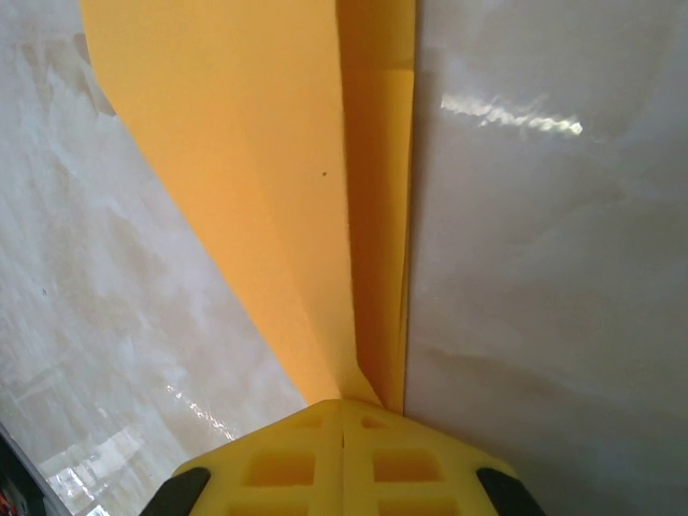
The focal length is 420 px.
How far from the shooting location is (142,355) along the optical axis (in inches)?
5.62

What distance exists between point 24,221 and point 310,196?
161 millimetres

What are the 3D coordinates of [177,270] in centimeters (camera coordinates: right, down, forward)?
(-4.5, 0.2, 11.5)

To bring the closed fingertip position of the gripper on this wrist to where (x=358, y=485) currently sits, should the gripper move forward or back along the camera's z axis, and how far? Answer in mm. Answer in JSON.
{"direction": "back", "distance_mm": 34}

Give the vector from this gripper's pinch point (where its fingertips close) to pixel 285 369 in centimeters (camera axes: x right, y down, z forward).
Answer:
(-1.4, -1.1, 0.3)

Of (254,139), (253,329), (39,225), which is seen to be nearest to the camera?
(254,139)

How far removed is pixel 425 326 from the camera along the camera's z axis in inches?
2.90

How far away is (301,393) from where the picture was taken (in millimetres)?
96

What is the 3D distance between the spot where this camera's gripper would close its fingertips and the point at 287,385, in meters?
0.02

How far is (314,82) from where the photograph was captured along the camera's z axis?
6.9 cm

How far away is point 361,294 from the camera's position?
0.08 m

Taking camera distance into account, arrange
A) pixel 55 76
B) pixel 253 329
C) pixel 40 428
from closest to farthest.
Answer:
pixel 253 329 → pixel 55 76 → pixel 40 428

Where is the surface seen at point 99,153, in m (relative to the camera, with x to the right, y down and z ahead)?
(-0.072, -0.032, 0.123)

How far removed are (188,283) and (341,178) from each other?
2.44 inches

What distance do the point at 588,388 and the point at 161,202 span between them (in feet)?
0.34

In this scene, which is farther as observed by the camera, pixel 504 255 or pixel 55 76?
pixel 55 76

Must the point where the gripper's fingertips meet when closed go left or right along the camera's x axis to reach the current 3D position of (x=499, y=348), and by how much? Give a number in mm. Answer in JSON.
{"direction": "right", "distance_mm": 24}

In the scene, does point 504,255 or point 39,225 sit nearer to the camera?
point 504,255

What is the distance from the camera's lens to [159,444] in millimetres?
155

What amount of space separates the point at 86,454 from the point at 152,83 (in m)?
0.20

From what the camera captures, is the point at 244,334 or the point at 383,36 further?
the point at 244,334

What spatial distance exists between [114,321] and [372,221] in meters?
0.12

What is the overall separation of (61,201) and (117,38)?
0.244 ft

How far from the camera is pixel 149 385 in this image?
0.15 meters

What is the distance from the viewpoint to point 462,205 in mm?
64

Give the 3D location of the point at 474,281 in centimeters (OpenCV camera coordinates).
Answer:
(2.0, 0.3, 6.6)

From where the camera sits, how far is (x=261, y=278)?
93mm
